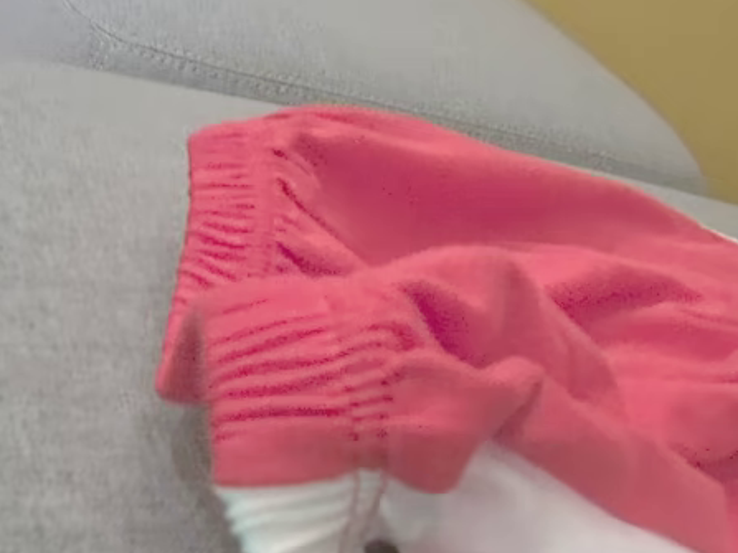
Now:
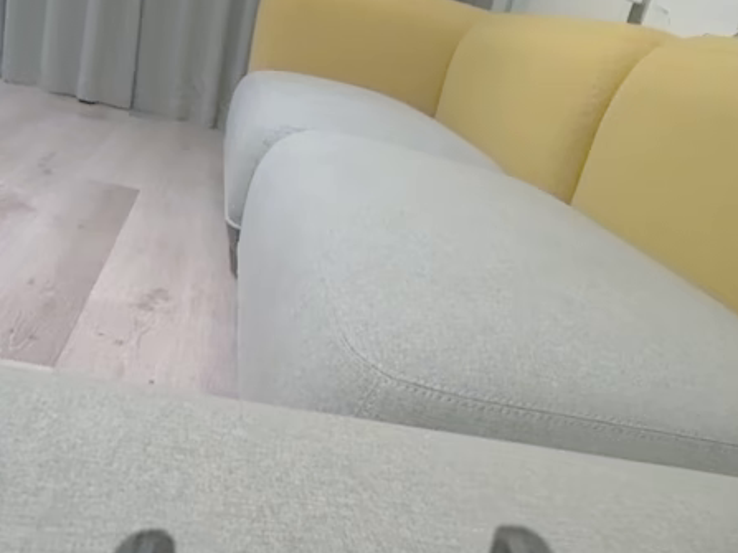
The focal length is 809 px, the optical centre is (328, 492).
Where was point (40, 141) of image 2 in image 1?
out of view
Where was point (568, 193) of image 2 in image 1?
out of view
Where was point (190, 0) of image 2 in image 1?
out of view
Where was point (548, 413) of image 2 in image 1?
[313, 90]
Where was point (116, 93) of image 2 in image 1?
out of view
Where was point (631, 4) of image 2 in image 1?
out of view
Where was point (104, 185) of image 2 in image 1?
out of view
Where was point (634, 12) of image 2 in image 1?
out of view
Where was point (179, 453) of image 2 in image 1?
out of view
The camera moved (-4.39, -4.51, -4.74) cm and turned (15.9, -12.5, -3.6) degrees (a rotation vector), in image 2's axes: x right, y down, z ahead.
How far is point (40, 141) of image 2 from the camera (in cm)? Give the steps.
Match in image 1: out of view, so can't triangulate
Estimated depth ~ 244.7 cm
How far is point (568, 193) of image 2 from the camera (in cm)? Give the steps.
Match in image 1: out of view, so can't triangulate
Estimated depth ~ 163.8 cm
